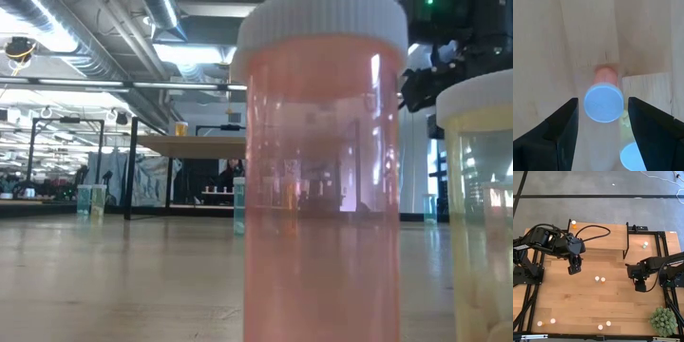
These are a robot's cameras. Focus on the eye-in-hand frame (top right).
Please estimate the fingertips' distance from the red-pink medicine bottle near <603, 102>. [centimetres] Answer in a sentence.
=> The distance separating the red-pink medicine bottle near <603, 102> from the fingertips is 0.7 centimetres.
